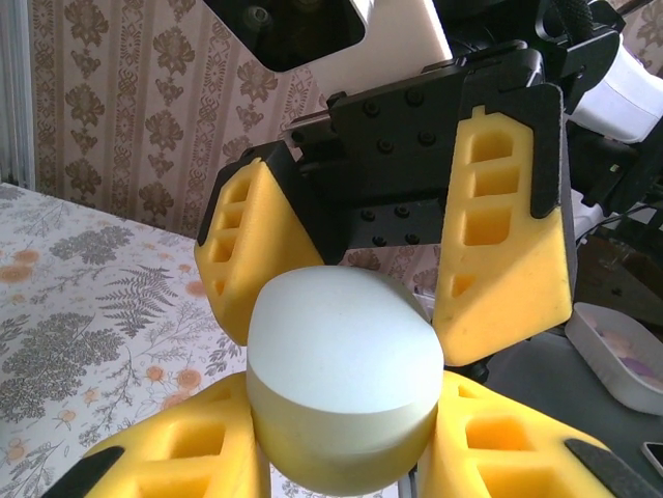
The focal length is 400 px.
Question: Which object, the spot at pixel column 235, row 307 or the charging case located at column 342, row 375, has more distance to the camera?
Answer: The spot at pixel column 235, row 307.

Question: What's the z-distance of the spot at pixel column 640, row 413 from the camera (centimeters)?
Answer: 69.8 cm.

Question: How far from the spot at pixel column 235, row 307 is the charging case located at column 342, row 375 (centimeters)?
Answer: 7.1 cm.

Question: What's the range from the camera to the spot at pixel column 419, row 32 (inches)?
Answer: 5.3 in.

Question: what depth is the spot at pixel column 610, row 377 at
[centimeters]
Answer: 71.2 cm.

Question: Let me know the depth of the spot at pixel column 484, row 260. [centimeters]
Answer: 9.0 cm.

